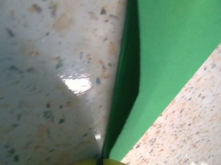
Range to the spot at pixel 185,26?
=> 88 mm
Which one is closer to the lens, the sheet at 173,40 or the spot at pixel 192,161, in this image?
=> the sheet at 173,40
nearer the camera? the spot at pixel 24,26 or the spot at pixel 199,73
=> the spot at pixel 24,26
Tell me the distance between the camera and the spot at pixel 189,28.
=> 90 mm
Give me the range from the camera to the spot at pixel 170,133.
=> 123 mm
How far does the spot at pixel 199,73 sit from the spot at pixel 185,26?
=> 36 mm
Estimate the true distance between the spot at pixel 192,161 and the sheet at 173,40.
=> 129 mm
